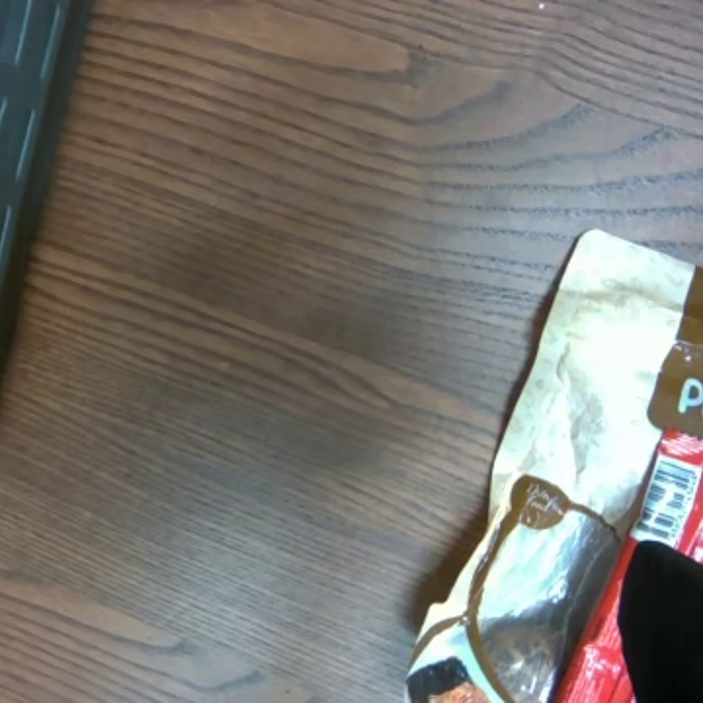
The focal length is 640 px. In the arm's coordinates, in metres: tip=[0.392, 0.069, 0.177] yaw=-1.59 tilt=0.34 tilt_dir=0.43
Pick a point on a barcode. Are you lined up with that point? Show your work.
Barcode: at (674, 477)
Going straight down, the gripper lands at: (338, 370)
Offset right in the image ≈ 0.124 m
Offset up in the image ≈ -0.030 m
Image right, in the arm's axes = (cos(yaw), sin(yaw)) = (cos(-1.59), sin(-1.59)) = (-0.019, -1.000)
Image up, in the arm's axes = (-sin(yaw), cos(yaw)) = (1.000, -0.019)
Move = offset right · image right + offset up · image up = 0.124 · (-0.019, -1.000) + (-0.030) · (1.000, -0.019) = (-0.032, -0.123) m
New position = tip + move = (0.392, 0.069) + (-0.032, -0.123) = (0.360, -0.054) m
Length of the move = √((-0.032)² + (-0.123)²) = 0.127 m
Lined up (within 0.02 m)? 0.127 ≥ 0.02, so no
